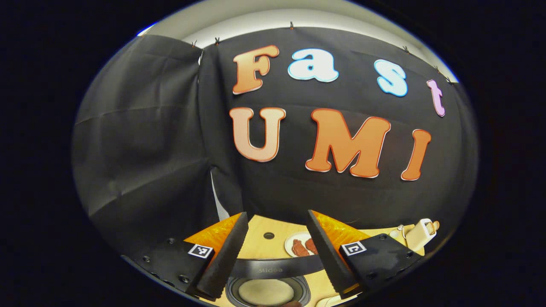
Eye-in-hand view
estimated depth of pixel [189, 167] (inches) = 28
depth order pixel [246, 79] vs pixel [193, 116] - farther = pixel [193, 116]
pixel [273, 147] → pixel [306, 187] length (inches) = 11
pixel [306, 187] distance to camera (inches) = 26
pixel [188, 100] range from camera (inches) = 26
Euclidean distance pixel [223, 143] to pixel [188, 100] (inches) = 15
